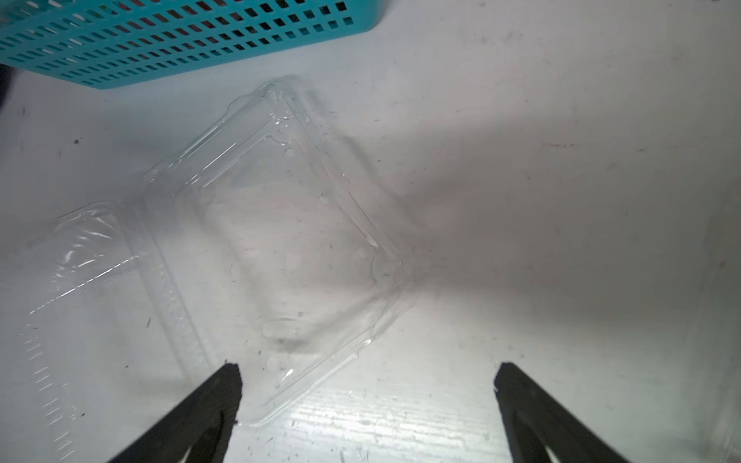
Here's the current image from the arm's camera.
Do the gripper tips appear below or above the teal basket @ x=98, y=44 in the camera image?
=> below
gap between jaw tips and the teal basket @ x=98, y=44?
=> ~10.3 inches
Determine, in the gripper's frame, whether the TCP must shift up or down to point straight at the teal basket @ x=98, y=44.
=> up
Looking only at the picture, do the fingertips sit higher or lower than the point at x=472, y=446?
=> higher
